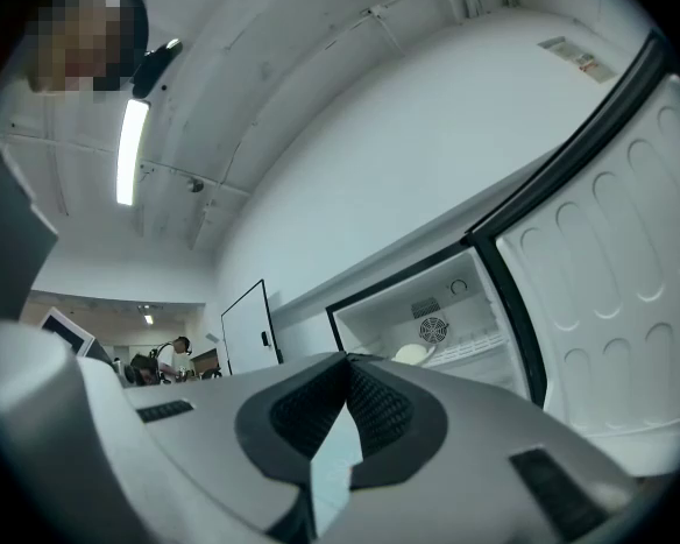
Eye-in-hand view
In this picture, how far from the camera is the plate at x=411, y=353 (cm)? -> 40.9 cm
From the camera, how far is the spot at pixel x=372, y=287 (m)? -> 0.413 m
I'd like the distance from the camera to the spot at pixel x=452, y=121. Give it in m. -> 0.681 m
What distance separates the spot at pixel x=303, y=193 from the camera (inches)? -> 54.8 in
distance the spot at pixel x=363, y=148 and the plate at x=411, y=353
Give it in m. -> 1.226 m
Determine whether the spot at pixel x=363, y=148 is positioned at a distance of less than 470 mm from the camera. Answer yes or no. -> no
